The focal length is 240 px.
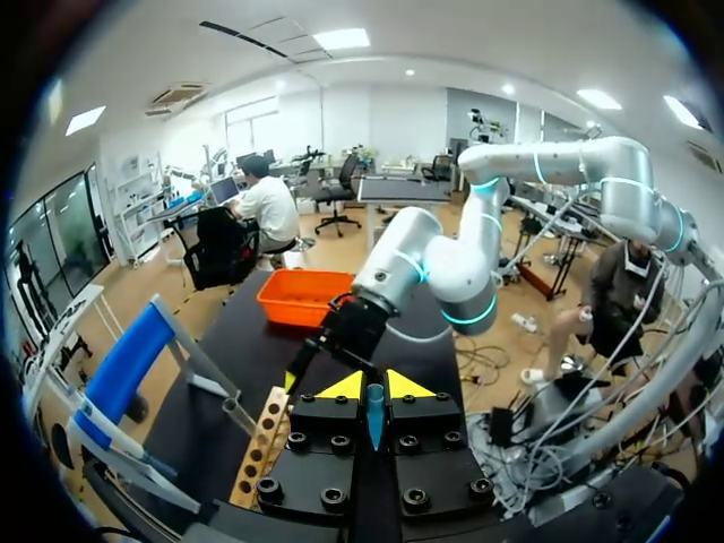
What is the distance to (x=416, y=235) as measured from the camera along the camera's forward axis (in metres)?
0.385

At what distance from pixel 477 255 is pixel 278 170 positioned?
4.895 meters

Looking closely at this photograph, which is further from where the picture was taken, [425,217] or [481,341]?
[481,341]

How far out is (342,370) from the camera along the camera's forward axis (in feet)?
1.674

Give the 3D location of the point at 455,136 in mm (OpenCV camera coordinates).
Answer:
(1743, -3160, 4246)

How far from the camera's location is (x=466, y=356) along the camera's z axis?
4.775 feet

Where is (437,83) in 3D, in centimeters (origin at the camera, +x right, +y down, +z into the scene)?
(125.0, -397.1, 339.8)

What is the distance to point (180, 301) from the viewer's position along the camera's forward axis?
6.116ft

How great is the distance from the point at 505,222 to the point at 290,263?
11.552 feet

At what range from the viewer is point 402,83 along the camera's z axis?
11.880 ft

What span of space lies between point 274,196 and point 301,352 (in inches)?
67.75

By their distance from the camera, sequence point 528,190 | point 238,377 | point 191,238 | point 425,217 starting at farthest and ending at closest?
point 528,190 → point 191,238 → point 238,377 → point 425,217

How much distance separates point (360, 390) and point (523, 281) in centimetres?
262.1

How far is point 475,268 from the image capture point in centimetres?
31.4

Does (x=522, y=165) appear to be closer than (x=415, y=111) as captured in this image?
Yes

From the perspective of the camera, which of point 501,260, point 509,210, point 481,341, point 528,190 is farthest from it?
point 509,210

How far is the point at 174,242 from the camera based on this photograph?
3093 mm

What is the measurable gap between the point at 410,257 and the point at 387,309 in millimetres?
89

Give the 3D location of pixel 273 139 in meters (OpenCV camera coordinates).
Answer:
(-2.336, -3.338, 4.492)

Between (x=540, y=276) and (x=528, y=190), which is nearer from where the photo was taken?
(x=540, y=276)

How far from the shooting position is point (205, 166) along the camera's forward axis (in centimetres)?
236.1

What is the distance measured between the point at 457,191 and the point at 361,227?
2.549m

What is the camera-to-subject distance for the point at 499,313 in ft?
5.855
